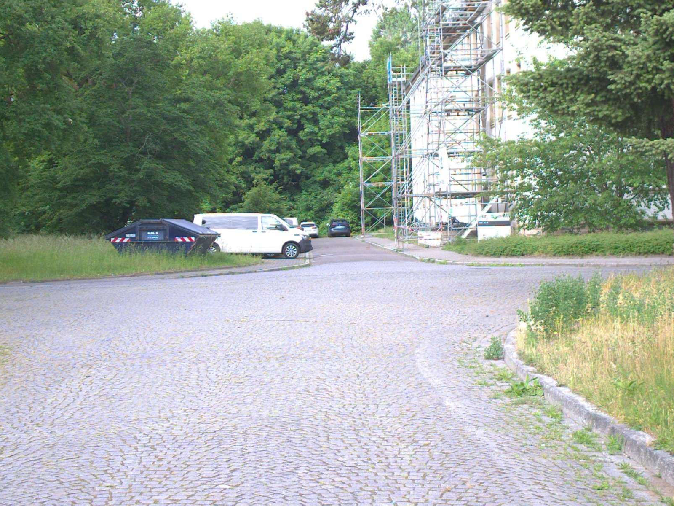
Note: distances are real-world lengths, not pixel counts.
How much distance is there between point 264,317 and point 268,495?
1499 cm

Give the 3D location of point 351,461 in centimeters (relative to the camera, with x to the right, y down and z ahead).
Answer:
(10, 132, 925)

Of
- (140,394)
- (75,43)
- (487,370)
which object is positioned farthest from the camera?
(75,43)

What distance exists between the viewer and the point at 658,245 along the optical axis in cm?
4414

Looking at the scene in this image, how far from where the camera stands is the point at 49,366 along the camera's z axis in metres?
16.7

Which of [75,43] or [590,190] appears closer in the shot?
[590,190]

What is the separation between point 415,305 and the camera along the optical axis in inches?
973

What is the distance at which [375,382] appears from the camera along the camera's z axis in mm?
13953

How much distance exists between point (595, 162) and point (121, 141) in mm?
36094

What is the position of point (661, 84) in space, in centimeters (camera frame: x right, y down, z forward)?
(435, -225, 1943)

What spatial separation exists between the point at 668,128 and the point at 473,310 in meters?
4.51

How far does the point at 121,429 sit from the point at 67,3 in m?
58.6

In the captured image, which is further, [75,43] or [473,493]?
[75,43]

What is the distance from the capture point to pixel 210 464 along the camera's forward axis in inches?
361

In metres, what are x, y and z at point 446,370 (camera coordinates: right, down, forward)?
(1.13, 1.20, 14.94)

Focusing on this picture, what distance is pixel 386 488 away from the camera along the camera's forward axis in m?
8.38

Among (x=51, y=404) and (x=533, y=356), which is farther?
(x=533, y=356)

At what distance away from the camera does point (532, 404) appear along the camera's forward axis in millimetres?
12509

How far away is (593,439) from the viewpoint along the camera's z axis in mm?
10210

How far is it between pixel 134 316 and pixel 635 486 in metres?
16.7

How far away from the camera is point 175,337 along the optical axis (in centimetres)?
1947

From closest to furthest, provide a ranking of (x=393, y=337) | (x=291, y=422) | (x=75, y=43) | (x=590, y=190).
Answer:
(x=291, y=422) < (x=393, y=337) < (x=590, y=190) < (x=75, y=43)

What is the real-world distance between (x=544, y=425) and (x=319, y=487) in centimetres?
332
